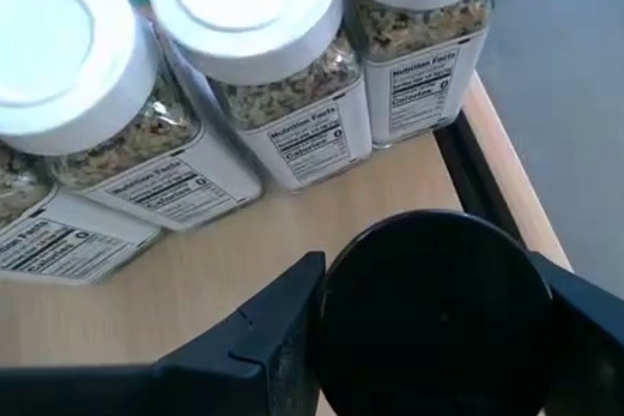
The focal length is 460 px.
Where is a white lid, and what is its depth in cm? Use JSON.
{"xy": [48, 57], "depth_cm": 9.3}
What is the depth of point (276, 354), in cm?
6.4
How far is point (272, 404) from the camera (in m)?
0.064
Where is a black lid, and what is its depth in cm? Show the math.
Pixel: (433, 332)
Endpoints: (314, 328), (551, 328)
Span in pixels = 551 - 314 = 237 px
Actual span ≈ 4.0 cm
Depth = focal length × actual span / span in pixels = 460 × 4.0 / 237 = 7.8 cm
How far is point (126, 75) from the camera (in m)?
0.098
